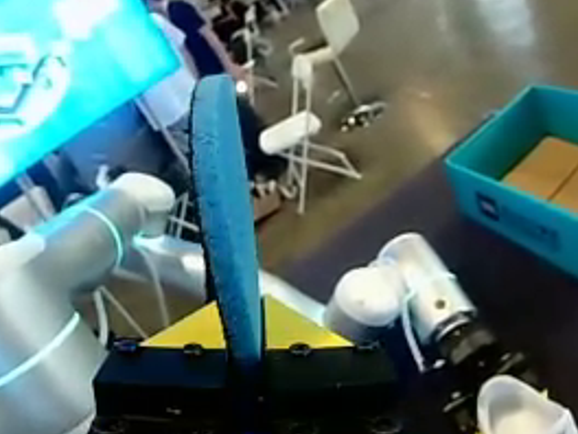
**Question:** What's the distance from my viewpoint to pixel (336, 115)?
**Answer:** ~12.0 ft.

**Question:** Farther one, pixel (95, 121) or pixel (463, 327)?
**Answer:** Pixel (95, 121).

**Question:** Tell me the distance between the camera and pixel (552, 23).
**Answer:** ~9.6 ft.

